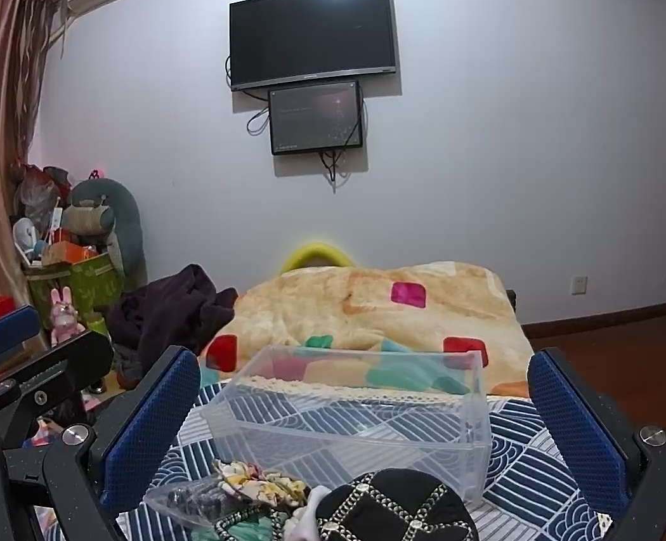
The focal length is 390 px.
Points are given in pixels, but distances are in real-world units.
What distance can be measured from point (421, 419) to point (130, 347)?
0.876 metres

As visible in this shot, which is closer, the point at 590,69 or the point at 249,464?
the point at 249,464

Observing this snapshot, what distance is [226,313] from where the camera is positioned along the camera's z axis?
3.065 ft

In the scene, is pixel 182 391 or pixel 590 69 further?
pixel 590 69

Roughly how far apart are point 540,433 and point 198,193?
1755mm

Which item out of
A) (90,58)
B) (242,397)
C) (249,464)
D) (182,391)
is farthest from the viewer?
(90,58)

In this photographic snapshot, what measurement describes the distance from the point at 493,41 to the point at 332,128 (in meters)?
0.839

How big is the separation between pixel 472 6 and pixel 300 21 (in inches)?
30.68

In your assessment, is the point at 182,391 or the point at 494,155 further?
the point at 494,155

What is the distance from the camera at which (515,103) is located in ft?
4.881

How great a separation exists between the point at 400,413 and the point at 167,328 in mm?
644

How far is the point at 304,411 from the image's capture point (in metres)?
0.453

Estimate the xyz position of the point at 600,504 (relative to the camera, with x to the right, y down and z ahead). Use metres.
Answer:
(0.057, 0.054, 0.060)

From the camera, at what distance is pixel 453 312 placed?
0.860 m

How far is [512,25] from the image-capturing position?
1.385 meters

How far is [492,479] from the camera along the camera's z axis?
1.009 feet

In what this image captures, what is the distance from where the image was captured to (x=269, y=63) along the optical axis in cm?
151.2

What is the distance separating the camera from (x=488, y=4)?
137.1 centimetres

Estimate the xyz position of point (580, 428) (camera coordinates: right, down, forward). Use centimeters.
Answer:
(5.8, 3.9, 7.5)

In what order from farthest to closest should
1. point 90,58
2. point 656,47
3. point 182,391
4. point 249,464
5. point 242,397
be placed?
point 90,58
point 656,47
point 242,397
point 249,464
point 182,391

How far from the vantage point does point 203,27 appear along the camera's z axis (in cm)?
155.8

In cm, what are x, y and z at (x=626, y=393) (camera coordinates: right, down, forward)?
(113.8, 51.3, 117.4)

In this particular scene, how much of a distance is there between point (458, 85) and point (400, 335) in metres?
1.252
